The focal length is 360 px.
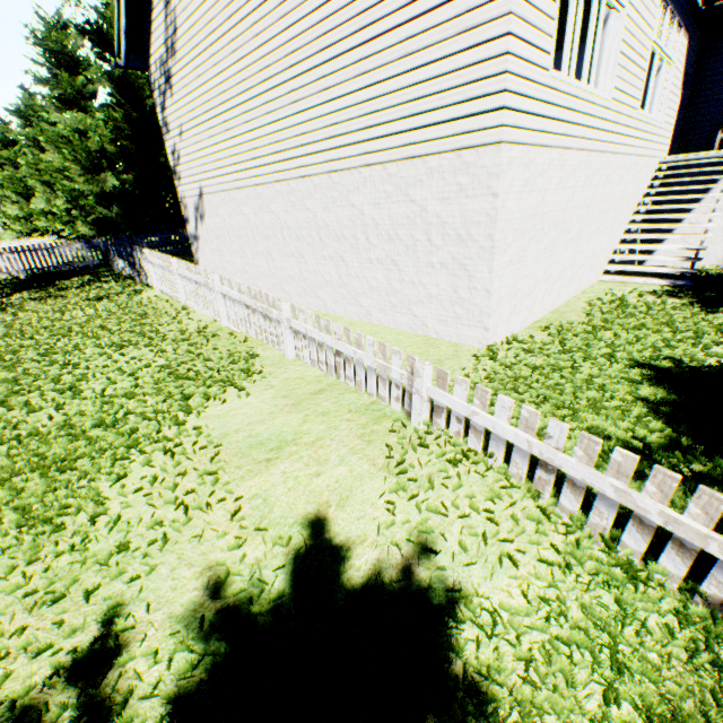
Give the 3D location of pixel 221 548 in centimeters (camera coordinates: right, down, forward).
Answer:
(-104, 140, 270)

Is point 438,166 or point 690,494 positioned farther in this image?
point 438,166

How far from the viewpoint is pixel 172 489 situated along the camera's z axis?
10.3ft

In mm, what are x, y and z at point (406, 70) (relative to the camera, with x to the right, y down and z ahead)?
(588, -3832, 4762)

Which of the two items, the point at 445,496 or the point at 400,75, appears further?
the point at 400,75

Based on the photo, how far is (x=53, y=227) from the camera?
30.7 metres

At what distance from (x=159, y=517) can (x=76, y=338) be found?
606 centimetres

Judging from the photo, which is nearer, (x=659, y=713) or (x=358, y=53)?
(x=659, y=713)

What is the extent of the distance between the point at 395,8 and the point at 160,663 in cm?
688

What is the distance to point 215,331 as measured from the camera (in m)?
7.04

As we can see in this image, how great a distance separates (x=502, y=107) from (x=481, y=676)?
5190 millimetres

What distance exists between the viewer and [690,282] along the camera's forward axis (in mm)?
7645

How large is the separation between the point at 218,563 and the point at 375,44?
634cm

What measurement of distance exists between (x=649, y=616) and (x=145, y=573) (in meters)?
3.25

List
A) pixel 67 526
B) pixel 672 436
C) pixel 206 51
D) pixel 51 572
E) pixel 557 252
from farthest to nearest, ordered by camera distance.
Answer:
pixel 206 51 → pixel 557 252 → pixel 672 436 → pixel 67 526 → pixel 51 572

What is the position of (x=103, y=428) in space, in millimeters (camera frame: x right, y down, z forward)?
(-2796, 728, 3916)

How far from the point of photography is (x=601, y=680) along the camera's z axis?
202 centimetres

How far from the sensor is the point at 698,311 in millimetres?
6180

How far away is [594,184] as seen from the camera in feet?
22.8

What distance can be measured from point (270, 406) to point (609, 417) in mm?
3563

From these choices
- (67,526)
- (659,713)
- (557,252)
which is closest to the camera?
(659,713)

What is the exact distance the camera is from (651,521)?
7.29ft

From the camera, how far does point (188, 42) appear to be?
8008 millimetres
